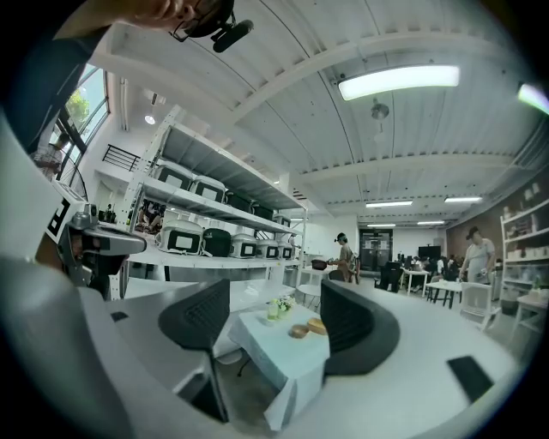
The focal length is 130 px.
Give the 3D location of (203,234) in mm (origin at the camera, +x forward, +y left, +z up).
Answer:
(1010, 593, -149)

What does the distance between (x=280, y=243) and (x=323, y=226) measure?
4110 mm

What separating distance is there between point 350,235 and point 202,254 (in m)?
5.16

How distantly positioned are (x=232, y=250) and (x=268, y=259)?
19.72 inches

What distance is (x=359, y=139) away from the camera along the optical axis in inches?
62.30

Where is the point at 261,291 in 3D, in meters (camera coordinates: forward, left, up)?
(1.447, 0.155, -0.919)

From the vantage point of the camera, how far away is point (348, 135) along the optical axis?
158.8cm

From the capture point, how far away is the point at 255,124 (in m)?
1.69

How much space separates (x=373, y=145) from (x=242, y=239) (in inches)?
93.65

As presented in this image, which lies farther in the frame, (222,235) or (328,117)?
(328,117)

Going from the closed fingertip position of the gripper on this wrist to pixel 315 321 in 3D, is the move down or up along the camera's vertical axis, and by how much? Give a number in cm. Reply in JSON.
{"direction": "down", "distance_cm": 71.3}

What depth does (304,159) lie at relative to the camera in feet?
7.80

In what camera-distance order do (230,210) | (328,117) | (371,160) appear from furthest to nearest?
1. (371,160)
2. (328,117)
3. (230,210)

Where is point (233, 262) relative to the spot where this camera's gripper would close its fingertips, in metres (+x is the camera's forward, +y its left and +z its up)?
(0.855, 0.309, -0.309)

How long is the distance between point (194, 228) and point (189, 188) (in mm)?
325

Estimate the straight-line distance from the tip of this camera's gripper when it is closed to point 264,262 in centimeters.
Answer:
119.6

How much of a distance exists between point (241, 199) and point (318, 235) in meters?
4.78

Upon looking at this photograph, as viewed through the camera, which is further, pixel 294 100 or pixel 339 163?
pixel 339 163

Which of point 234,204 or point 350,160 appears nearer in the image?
point 234,204

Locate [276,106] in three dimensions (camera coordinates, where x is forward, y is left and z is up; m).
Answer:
(1.361, -0.036, 1.415)

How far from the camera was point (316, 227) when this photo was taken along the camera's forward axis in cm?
548.8

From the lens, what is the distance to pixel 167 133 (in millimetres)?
686

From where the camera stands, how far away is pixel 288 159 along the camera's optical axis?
7.947ft

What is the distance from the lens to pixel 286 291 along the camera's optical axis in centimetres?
159.2

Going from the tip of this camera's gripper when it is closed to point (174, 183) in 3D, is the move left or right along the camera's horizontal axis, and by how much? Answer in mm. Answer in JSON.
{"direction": "left", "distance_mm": 738}

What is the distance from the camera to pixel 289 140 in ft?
6.33

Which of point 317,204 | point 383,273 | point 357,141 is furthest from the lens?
point 317,204
